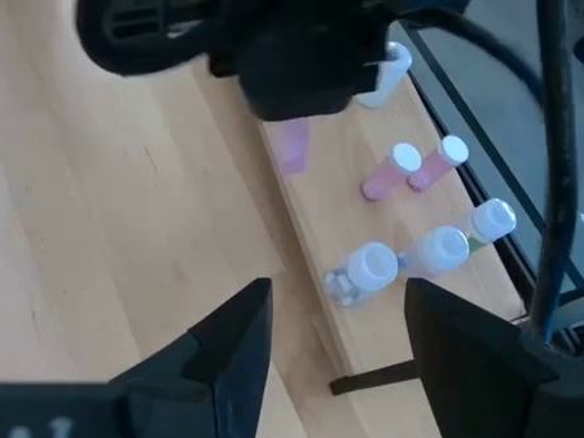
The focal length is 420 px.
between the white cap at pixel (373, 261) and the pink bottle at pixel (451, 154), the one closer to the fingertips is the white cap.
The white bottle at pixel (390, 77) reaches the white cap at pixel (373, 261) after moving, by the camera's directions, 1.4 inches left, 6.6 inches down and 4.2 inches back.
